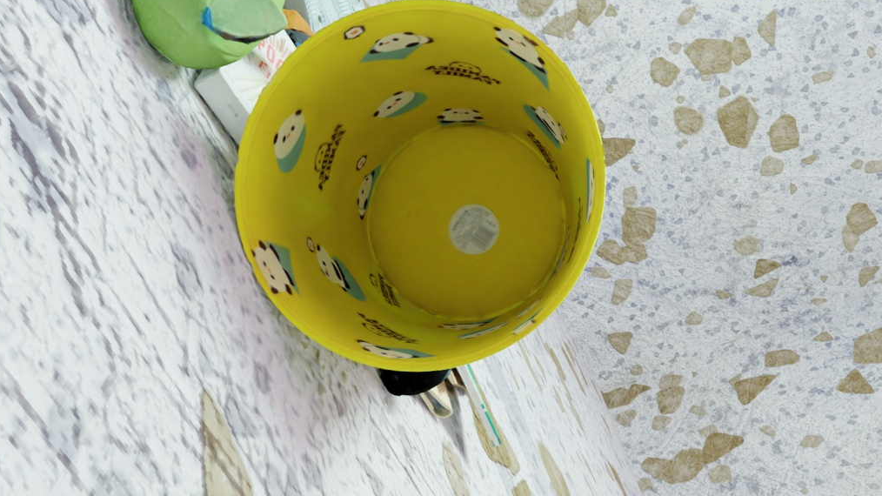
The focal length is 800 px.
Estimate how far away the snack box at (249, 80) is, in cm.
63.6
